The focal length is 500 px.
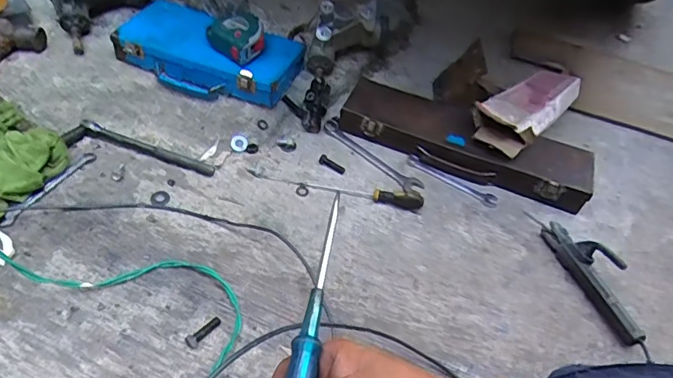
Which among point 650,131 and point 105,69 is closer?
point 105,69

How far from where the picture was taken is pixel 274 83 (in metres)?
0.85

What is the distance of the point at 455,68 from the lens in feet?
3.18

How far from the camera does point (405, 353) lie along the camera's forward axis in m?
0.60

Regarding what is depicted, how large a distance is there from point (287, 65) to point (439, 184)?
346mm

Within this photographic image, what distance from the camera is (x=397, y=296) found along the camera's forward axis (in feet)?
2.19

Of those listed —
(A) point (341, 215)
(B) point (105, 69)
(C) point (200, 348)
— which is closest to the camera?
(C) point (200, 348)

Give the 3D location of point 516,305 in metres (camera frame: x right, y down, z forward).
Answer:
(0.244, 0.158, 0.679)

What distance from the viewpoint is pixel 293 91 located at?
3.092 ft

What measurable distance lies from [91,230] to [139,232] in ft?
0.22

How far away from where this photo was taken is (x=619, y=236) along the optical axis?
79.8 cm

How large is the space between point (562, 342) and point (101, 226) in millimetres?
643

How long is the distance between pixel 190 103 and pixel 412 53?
0.51 meters

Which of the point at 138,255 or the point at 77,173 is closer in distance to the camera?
the point at 138,255

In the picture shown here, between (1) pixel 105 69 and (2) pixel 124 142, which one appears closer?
(2) pixel 124 142

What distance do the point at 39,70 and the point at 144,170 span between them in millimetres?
307

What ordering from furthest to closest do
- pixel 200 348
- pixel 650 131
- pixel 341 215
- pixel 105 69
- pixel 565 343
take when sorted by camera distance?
pixel 650 131 → pixel 105 69 → pixel 341 215 → pixel 565 343 → pixel 200 348

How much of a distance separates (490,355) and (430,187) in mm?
287

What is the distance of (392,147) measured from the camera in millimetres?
866

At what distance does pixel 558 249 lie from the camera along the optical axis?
28.99 inches

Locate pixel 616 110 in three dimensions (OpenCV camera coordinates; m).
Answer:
(0.579, -0.161, 1.035)

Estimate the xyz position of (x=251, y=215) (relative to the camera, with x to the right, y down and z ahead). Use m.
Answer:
(-0.126, 0.039, 0.740)

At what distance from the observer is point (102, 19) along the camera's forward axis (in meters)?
1.04
